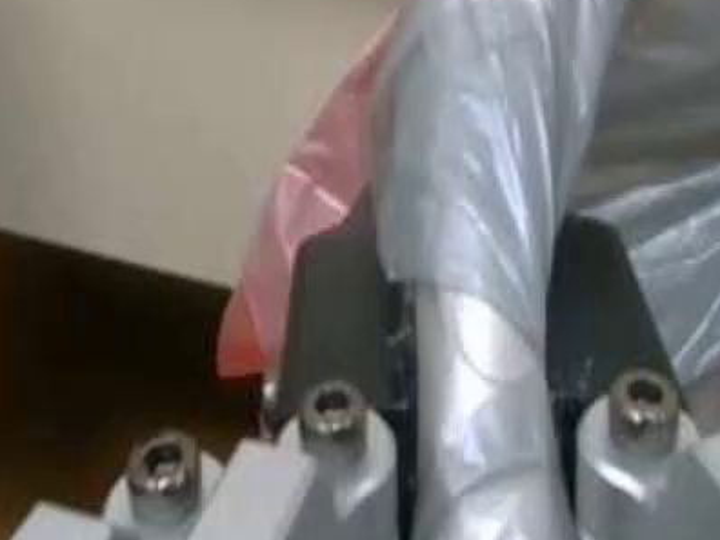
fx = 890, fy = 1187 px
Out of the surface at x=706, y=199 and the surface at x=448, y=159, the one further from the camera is the surface at x=706, y=199.
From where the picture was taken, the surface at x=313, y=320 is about 0.120 m away.
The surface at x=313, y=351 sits 0.115 m from the camera.
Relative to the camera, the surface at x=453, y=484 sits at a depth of 0.103 m.
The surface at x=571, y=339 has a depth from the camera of 0.115 m.
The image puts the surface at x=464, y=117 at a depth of 0.119 m.
